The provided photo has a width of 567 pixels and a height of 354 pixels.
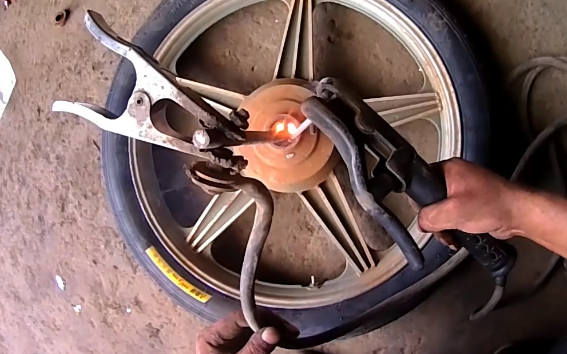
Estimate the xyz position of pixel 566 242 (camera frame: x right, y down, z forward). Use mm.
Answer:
(257, 66, 242)

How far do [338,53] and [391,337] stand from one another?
0.461 metres

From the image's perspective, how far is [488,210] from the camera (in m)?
0.284

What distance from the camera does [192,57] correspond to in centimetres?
55.1

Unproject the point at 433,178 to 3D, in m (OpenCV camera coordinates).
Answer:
(0.145, 0.003, 0.320)

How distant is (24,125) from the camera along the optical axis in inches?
23.87

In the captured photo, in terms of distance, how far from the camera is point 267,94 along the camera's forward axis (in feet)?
1.501

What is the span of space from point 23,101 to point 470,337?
3.294 feet

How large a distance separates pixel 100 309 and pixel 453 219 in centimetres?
63.0

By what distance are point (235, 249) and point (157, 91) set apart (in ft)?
1.128

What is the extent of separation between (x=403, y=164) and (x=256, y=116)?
0.210m

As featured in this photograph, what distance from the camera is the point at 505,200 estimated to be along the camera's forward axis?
0.919 ft

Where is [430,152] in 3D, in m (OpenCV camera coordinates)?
(0.219, -0.035, 0.492)

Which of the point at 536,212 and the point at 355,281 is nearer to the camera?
the point at 536,212

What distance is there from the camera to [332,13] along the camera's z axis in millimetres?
511

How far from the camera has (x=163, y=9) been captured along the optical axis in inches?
18.68

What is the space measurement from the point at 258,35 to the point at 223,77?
88 mm

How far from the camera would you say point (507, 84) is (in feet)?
1.524

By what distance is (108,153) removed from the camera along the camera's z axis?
48.8 cm
